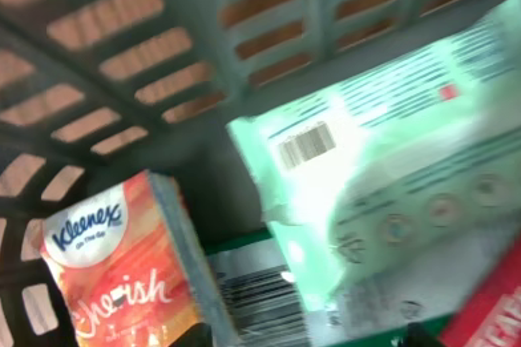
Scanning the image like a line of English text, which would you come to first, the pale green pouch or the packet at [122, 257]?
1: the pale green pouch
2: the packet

2

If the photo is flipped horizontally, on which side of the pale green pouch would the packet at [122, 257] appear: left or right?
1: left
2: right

2

